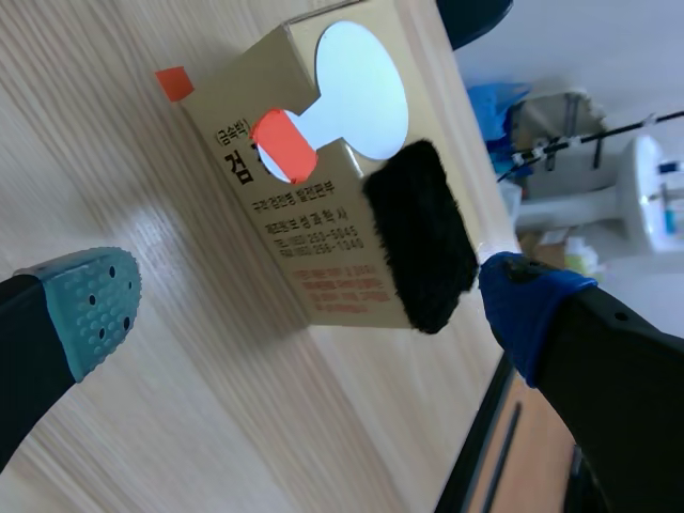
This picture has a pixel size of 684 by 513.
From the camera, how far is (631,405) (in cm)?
6.7

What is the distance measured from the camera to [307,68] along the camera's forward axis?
0.619 ft

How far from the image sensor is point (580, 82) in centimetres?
185.3

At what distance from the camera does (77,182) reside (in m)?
0.21

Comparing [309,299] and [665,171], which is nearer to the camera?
[309,299]

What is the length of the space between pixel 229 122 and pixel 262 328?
0.14 meters

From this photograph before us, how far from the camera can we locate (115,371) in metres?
0.22

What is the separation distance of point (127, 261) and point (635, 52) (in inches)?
83.34

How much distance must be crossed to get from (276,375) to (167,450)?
0.269ft

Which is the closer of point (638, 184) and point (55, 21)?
point (55, 21)

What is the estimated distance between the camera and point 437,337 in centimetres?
43.5

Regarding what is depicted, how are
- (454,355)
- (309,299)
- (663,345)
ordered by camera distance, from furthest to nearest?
(454,355) > (309,299) > (663,345)

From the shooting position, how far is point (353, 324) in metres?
0.28

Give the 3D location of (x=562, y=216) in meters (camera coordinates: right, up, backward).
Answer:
(1.101, 0.194, -2.139)

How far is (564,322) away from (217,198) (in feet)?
0.76

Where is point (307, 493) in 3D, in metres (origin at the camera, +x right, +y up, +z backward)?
(-0.030, -0.174, -0.301)

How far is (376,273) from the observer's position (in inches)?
9.25

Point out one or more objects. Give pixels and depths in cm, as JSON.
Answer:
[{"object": "box", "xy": [310, 246], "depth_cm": 25.7}]
